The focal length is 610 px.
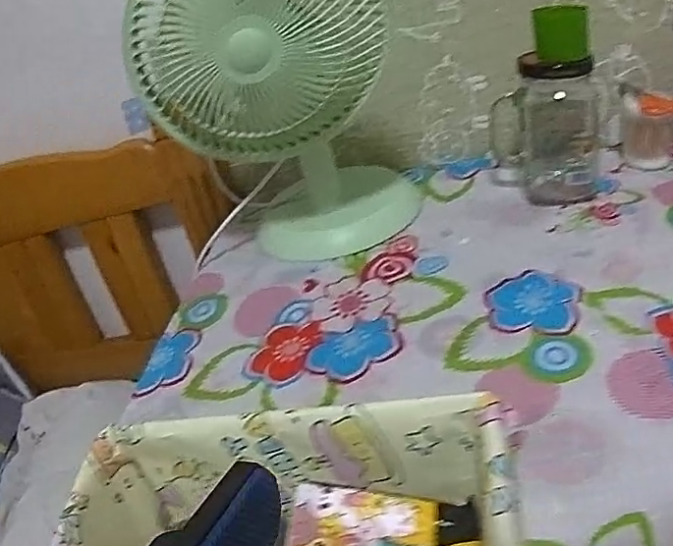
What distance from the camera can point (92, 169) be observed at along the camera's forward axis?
28.35 inches

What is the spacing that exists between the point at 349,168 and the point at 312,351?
0.958 feet

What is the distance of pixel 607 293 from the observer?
0.419 m

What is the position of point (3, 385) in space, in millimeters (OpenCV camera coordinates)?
(-562, 167, 874)

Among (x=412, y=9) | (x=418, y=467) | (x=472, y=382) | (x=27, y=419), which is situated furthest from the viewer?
(x=27, y=419)

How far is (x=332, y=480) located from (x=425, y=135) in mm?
495

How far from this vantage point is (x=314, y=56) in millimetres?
435

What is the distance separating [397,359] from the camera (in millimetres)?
421

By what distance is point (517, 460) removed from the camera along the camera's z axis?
319 mm

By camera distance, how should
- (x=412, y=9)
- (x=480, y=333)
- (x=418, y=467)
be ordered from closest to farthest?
(x=418, y=467)
(x=480, y=333)
(x=412, y=9)

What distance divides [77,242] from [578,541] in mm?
758

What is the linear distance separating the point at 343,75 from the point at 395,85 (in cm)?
22.2

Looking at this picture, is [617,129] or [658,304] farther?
[617,129]

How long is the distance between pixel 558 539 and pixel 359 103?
0.358 m

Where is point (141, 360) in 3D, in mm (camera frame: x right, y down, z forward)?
(-297, 124, 869)

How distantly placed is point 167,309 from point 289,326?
1.294ft

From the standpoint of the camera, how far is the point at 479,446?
8.84 inches

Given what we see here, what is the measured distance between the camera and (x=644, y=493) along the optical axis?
0.272 m

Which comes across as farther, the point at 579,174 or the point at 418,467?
the point at 579,174

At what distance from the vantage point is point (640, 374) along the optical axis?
0.343 m

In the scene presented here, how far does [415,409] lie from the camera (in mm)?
244

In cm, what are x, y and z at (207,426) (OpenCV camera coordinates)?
(-6.1, 6.7, 26.6)

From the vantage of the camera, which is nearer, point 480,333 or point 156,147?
point 480,333
